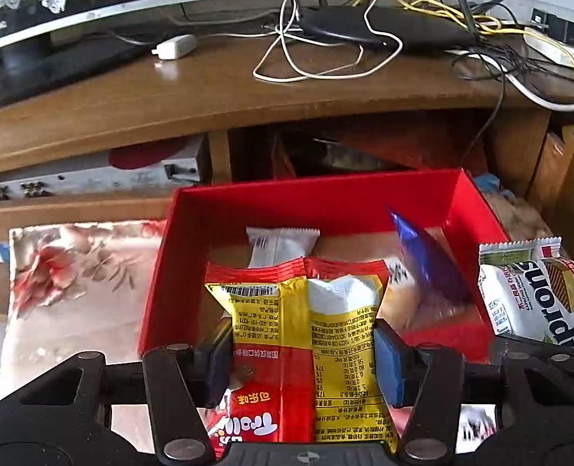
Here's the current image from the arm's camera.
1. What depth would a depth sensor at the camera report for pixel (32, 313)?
345 mm.
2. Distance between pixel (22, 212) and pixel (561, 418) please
503 mm.
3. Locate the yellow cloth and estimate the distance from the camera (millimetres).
Not in this picture.
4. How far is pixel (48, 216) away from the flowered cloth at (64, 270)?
68 mm.
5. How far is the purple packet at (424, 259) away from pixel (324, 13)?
404 mm.
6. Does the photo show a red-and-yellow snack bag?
Yes.
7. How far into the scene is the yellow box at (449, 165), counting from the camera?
Can't see any yellow box.
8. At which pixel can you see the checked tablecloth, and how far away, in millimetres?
Not visible.
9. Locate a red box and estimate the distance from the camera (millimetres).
(310, 199), 385 mm
